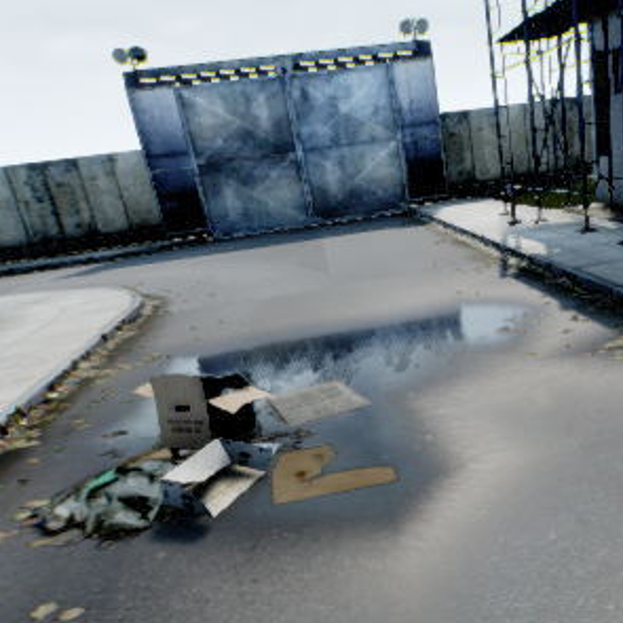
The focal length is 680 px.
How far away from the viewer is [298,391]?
773 centimetres

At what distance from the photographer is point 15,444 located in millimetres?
7713

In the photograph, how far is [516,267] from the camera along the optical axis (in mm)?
12865

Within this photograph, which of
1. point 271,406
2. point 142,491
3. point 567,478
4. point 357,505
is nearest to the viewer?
point 567,478

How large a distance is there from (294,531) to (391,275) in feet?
32.7

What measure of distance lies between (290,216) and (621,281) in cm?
2091

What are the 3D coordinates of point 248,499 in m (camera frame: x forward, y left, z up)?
(5.31, 0.46, -1.47)

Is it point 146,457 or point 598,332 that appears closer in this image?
point 146,457

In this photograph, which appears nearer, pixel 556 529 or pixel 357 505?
pixel 556 529

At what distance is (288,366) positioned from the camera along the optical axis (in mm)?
8827

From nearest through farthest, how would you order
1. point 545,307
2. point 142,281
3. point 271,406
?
point 271,406
point 545,307
point 142,281

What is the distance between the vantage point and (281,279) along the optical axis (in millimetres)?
15996

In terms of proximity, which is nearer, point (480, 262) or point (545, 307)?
point (545, 307)

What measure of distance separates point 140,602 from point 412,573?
1.67 meters

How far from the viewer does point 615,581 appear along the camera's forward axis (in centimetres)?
330

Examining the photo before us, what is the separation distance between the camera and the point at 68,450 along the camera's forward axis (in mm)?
7253

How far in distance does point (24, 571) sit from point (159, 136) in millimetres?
25322

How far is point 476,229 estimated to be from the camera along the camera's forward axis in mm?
17987

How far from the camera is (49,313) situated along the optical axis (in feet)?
49.5

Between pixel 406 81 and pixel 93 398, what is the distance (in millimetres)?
22646

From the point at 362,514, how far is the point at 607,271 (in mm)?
7280

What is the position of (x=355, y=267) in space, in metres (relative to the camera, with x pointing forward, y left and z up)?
(16.12, -1.14, 0.98)

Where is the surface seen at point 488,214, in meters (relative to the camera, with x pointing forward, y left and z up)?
(21.17, -5.65, 3.04)
